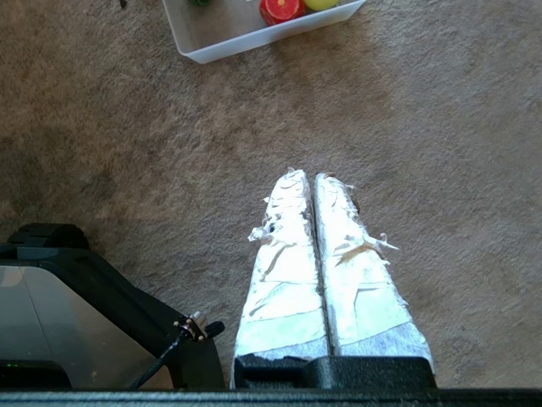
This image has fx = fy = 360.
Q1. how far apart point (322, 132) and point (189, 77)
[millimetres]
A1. approximately 220mm

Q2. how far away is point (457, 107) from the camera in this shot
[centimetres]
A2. approximately 55.7cm

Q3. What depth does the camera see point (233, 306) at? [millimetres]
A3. approximately 587mm

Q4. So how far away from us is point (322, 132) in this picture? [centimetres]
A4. approximately 56.1cm

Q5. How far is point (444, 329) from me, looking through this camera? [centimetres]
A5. approximately 59.7cm

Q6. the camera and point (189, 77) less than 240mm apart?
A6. no

